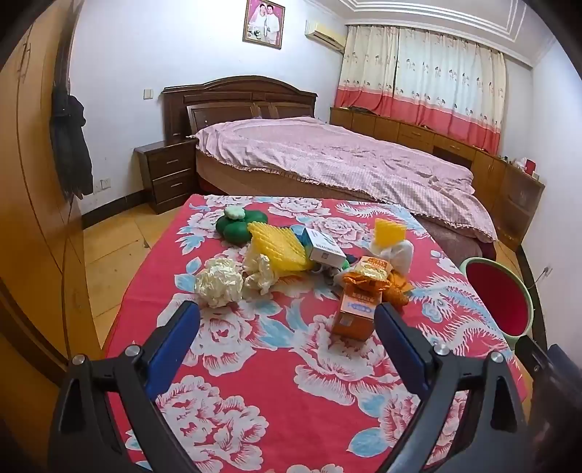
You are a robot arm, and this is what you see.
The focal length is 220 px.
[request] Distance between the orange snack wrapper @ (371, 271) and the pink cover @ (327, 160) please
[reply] 946 millimeters
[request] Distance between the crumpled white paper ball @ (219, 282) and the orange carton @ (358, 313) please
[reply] 152 millimeters
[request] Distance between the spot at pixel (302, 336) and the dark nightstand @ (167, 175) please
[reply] 1632 millimeters
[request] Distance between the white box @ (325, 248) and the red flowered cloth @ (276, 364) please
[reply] 159 millimeters
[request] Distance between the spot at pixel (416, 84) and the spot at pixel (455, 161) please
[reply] 1277 millimeters
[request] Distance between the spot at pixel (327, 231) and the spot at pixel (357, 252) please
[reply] 78 millimeters
